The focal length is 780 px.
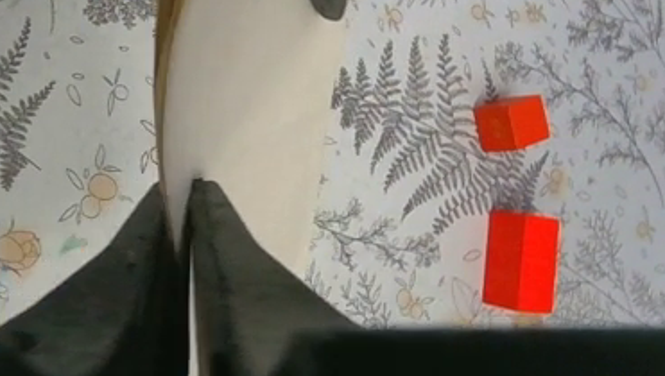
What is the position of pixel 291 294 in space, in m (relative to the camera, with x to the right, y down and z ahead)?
(-0.005, 0.012, 0.093)

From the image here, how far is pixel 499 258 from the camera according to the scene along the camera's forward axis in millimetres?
438

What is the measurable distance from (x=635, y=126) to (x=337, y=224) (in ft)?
0.734

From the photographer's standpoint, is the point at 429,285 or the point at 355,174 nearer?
the point at 355,174

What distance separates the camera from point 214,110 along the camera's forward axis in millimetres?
143

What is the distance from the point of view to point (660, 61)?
1.717ft

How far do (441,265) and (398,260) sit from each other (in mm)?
28

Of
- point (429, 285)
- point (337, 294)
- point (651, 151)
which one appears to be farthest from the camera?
point (651, 151)

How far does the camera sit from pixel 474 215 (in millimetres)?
440

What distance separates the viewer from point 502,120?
0.425m

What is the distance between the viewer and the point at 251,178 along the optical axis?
0.543 ft

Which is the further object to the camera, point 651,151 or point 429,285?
point 651,151

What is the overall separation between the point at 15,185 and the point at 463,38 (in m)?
0.251

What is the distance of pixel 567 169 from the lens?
0.479 m

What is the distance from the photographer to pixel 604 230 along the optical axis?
497mm

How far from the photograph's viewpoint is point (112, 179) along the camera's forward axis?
0.325m

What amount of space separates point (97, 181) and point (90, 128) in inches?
0.91

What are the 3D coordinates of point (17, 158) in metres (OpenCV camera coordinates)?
(-0.129, -0.011, 0.302)

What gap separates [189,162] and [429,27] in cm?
30.2

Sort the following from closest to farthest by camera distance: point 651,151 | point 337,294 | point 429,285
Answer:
1. point 337,294
2. point 429,285
3. point 651,151

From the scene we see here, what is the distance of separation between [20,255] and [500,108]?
0.829ft

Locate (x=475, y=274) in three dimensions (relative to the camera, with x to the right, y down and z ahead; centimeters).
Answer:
(7.3, 4.5, 44.2)
